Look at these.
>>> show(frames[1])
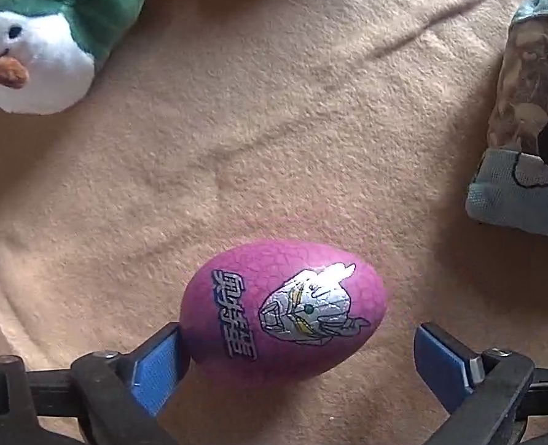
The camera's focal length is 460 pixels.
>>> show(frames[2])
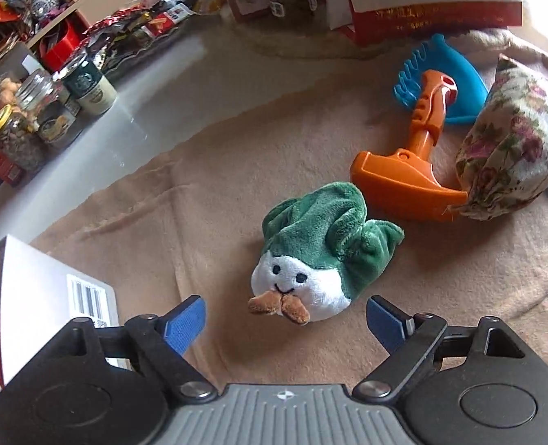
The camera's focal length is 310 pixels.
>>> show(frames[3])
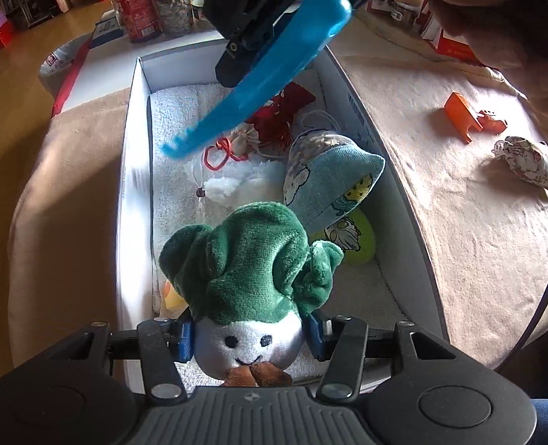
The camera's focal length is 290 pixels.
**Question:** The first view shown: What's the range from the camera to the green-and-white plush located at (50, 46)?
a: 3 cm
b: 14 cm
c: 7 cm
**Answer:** b: 14 cm

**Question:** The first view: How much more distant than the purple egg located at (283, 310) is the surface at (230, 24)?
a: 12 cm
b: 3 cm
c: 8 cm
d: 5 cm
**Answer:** c: 8 cm

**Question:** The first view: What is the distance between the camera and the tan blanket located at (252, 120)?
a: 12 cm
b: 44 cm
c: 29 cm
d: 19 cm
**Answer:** d: 19 cm

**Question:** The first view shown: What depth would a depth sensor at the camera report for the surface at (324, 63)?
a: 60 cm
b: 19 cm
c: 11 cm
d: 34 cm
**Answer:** b: 19 cm

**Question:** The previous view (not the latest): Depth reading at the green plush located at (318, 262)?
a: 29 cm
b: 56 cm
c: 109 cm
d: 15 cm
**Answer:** d: 15 cm

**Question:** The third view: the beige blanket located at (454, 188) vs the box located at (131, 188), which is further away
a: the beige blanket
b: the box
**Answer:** a: the beige blanket

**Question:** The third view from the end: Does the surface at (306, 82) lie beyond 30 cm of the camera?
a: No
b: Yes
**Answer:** a: No

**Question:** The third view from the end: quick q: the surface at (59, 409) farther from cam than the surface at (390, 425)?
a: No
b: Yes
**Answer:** a: No

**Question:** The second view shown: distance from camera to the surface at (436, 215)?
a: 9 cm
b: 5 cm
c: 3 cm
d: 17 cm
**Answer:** d: 17 cm

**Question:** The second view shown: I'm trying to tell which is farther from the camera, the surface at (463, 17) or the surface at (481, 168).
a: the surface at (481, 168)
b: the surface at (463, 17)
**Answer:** b: the surface at (463, 17)

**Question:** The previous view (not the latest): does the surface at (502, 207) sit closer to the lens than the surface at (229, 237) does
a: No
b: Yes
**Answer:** b: Yes

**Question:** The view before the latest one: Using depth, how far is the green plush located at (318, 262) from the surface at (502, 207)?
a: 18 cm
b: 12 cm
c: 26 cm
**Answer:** b: 12 cm

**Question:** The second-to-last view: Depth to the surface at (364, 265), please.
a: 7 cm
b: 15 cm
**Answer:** b: 15 cm

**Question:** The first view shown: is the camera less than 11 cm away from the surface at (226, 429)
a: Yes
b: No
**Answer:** b: No

